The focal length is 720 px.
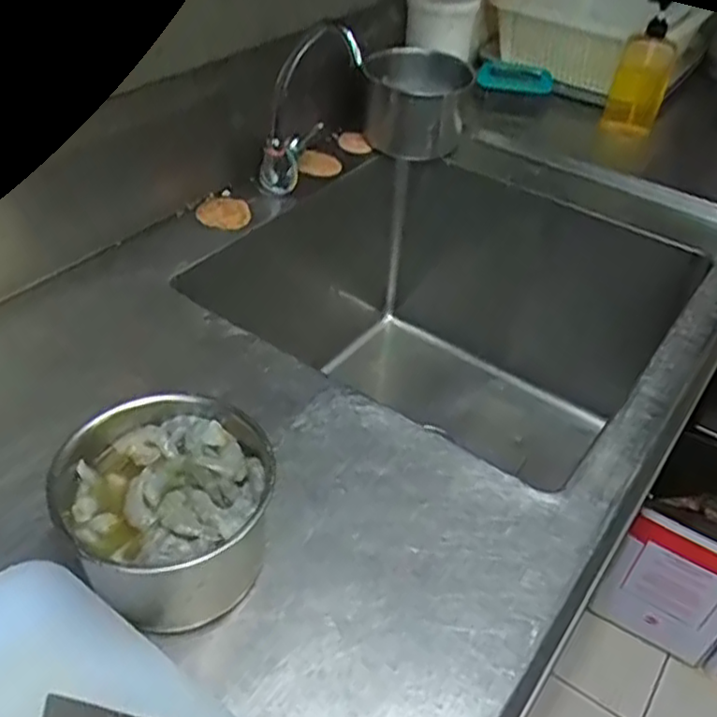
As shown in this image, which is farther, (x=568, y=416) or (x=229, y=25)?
(x=568, y=416)

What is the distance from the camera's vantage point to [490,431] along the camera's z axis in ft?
3.924

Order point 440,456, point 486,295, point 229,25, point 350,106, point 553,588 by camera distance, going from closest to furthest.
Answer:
point 553,588 < point 440,456 < point 229,25 < point 350,106 < point 486,295

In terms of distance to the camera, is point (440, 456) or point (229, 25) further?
point (229, 25)

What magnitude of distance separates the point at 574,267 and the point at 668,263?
18.8cm

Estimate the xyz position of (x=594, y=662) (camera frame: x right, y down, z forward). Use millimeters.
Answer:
(438, 562, 1329)

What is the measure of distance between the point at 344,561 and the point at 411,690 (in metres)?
0.119

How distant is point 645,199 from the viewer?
1055 mm

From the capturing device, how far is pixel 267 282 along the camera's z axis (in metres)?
1.378

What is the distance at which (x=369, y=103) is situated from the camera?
111.0cm

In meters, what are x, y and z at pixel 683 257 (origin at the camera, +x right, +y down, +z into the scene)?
(0.448, -0.139, 0.989)

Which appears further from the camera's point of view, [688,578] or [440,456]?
[688,578]

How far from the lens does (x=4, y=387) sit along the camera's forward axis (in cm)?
71.7

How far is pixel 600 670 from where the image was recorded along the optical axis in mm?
1320

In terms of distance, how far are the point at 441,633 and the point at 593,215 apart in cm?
70.7

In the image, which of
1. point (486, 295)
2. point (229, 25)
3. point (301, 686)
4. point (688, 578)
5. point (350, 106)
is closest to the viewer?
point (301, 686)

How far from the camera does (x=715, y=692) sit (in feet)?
4.275

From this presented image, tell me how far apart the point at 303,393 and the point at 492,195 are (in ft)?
1.944

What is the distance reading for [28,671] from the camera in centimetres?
48.0

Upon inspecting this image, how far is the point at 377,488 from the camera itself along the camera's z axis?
2.131ft

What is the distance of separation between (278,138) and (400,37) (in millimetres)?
414

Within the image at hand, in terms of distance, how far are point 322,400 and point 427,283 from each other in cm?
81.4

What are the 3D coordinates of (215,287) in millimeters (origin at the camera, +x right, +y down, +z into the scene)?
(-279, -138, 1401)
